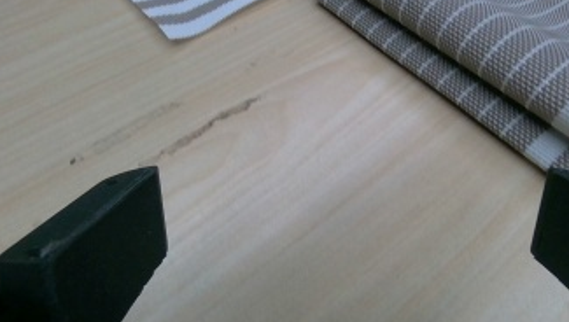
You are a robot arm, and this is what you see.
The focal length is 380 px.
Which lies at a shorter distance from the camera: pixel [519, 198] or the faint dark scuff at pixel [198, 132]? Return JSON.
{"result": "pixel [519, 198]"}
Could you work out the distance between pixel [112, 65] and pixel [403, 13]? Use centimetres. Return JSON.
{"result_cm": 16.3}
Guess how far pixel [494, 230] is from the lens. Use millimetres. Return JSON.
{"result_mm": 150}
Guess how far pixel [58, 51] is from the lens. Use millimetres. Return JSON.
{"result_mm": 233}
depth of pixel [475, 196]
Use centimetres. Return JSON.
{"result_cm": 15.8}
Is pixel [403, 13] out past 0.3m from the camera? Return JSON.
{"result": false}
